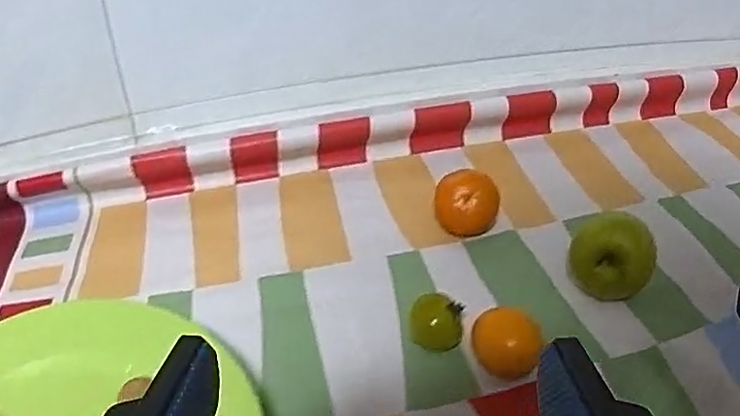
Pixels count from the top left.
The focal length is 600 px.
Not the length, the width: how wide is the small orange seen at (462, 197)?
Options: 65 mm | 40 mm
=> 40 mm
Which is the far one, the small orange seen at (462, 197) or the green plate?
Options: the small orange | the green plate
=> the small orange
How far apart, point to point, are the green plate seen at (53, 368) and the small orange seen at (462, 197)?
Options: 257 mm | 122 mm | 58 mm | 28 mm
=> 257 mm
